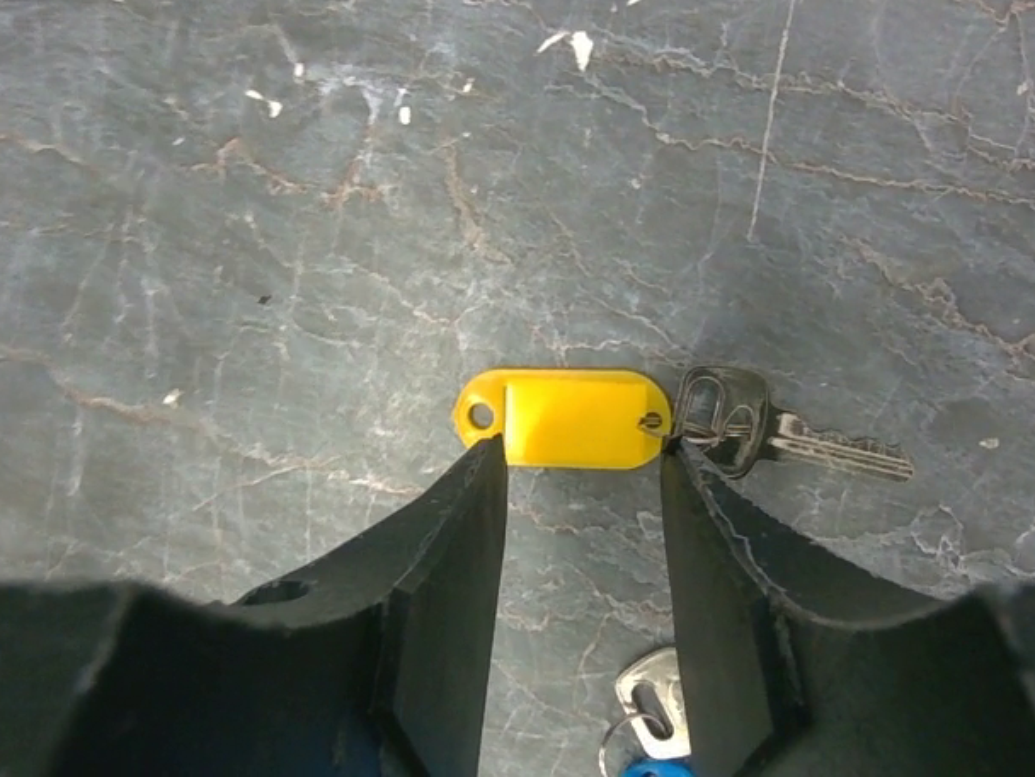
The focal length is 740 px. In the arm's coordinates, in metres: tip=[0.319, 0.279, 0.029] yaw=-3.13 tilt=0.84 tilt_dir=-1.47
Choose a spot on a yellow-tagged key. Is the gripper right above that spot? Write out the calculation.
Yellow-tagged key: pixel (576, 418)
Where the gripper would land: (590, 443)
Offset right in the image ≈ -0.003 m
Offset up in the image ≈ 0.005 m
Image right, in the arm's axes = (cos(yaw), sin(yaw)) = (cos(-3.13), sin(-3.13)) = (-1.000, -0.012)
Image up, in the arm's axes = (-sin(yaw), cos(yaw)) = (0.012, -1.000)
Move = offset right · image right + offset up · image up = -0.003 · (-1.000, -0.012) + 0.005 · (0.012, -1.000) = (0.003, -0.005) m
New position = tip + move = (0.319, 0.279) + (0.003, -0.005) = (0.322, 0.274) m
Length of the move = √(0.003² + (-0.005)²) = 0.006 m
Lined up (within 0.02 m)? 0.006 < 0.02, so yes
